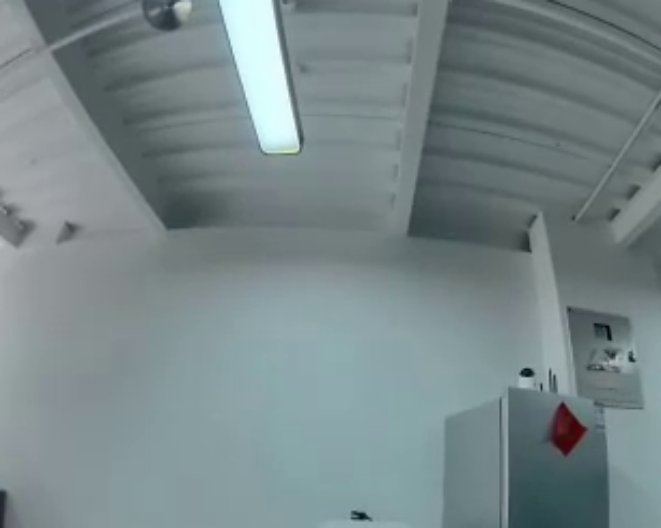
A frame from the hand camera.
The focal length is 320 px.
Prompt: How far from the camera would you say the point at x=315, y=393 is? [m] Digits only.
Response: 1.51

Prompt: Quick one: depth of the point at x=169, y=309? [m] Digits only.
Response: 1.92

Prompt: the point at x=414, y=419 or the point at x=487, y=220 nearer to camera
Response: point at x=414, y=419

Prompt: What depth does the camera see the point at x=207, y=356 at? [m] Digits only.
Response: 1.70

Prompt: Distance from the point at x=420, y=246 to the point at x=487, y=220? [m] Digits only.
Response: 0.52

